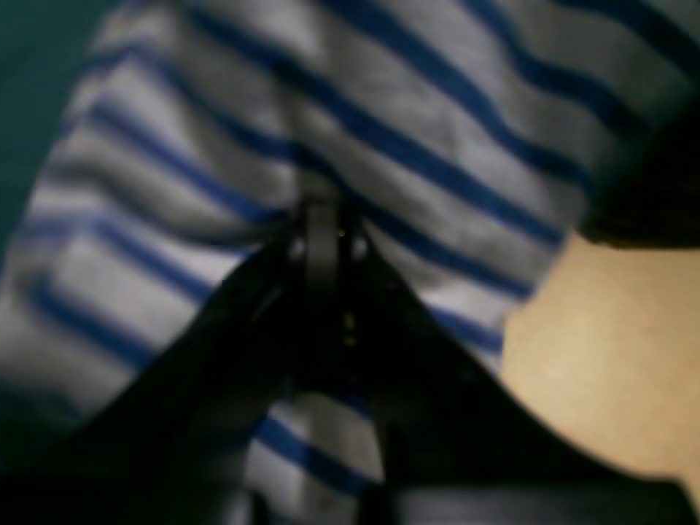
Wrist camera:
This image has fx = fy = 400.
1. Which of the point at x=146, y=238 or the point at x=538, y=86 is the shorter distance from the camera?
It's the point at x=146, y=238.
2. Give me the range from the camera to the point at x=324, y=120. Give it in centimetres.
Somewhere near 12.3 centimetres.
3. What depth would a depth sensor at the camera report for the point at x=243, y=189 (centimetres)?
The camera is 12.1 centimetres from the point at x=243, y=189.
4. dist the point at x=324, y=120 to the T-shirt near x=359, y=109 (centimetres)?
I get 1.2 centimetres.
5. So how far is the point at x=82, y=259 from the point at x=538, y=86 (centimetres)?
I'd say 15.7 centimetres.
